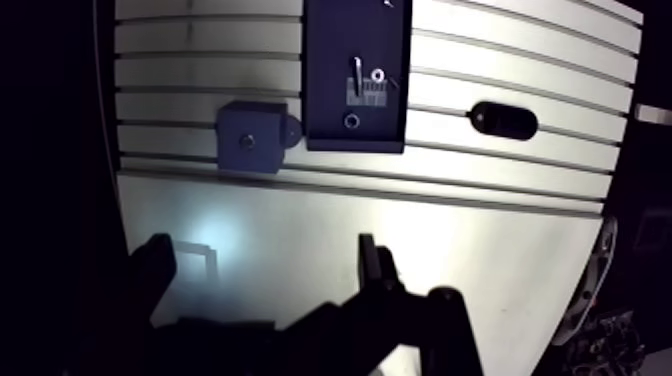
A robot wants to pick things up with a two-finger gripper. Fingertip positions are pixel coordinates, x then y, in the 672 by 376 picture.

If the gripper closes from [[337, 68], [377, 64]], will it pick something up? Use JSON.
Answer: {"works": true}

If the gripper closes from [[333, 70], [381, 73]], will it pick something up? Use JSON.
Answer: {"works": true}

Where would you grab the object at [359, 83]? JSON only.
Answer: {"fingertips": [[356, 50], [360, 102]]}

